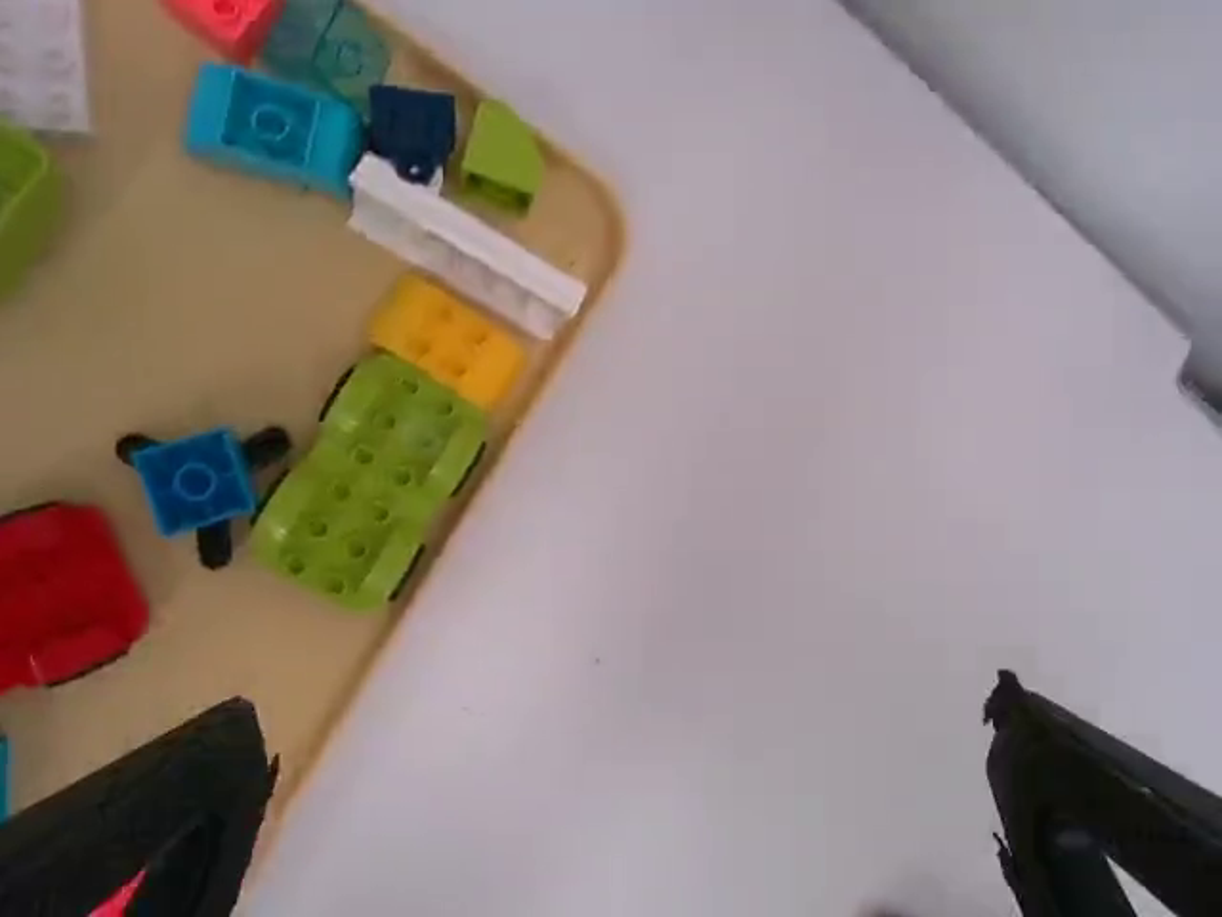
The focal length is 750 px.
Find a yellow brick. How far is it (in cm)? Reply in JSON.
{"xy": [445, 339], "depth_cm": 30.4}
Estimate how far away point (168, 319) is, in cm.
28.9
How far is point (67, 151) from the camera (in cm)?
28.0
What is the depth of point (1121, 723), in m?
0.438
